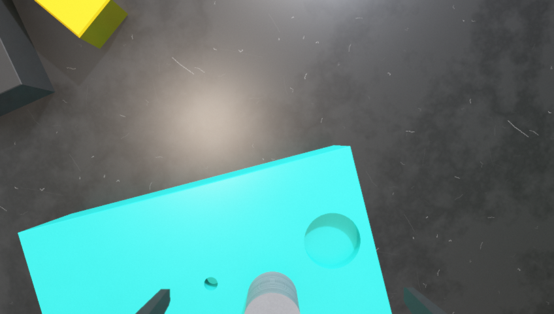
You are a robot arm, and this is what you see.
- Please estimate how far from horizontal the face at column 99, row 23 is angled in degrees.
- 90°.
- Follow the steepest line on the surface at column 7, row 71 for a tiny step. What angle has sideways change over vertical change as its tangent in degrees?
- 90°.
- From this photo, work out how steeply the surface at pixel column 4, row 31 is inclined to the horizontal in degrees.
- 90°.
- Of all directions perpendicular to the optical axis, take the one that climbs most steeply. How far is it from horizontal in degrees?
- 3°.
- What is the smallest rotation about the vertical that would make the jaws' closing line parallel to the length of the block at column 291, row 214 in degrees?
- 15°.
